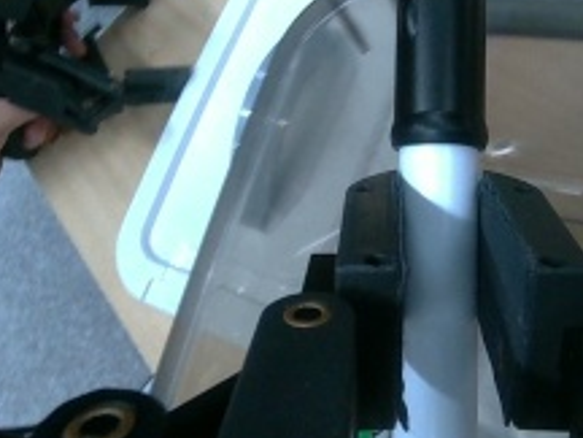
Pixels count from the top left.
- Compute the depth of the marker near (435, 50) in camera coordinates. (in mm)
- That's 97 mm.
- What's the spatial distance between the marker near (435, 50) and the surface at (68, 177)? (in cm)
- About 35.8 cm.
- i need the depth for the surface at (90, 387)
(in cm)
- About 116.3 cm.
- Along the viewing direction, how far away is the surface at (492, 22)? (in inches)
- Maybe 7.0 in.
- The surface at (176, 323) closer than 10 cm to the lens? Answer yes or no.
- no
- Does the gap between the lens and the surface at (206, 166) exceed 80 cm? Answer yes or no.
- no
